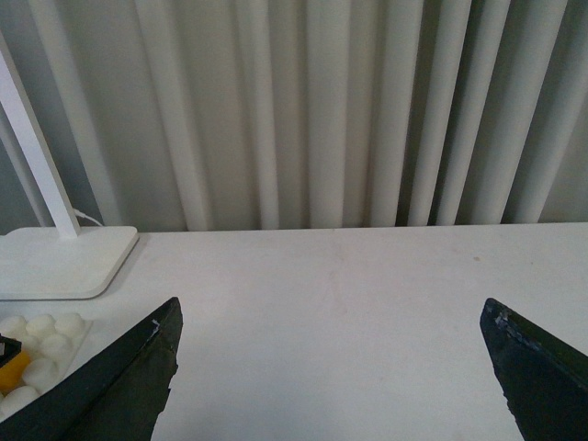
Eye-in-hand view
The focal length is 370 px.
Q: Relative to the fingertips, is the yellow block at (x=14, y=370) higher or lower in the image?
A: Lower.
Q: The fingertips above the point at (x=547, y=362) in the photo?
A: Yes.
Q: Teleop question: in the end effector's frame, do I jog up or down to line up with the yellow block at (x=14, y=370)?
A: Down.
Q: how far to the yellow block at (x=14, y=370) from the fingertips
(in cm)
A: ~38.7 cm.
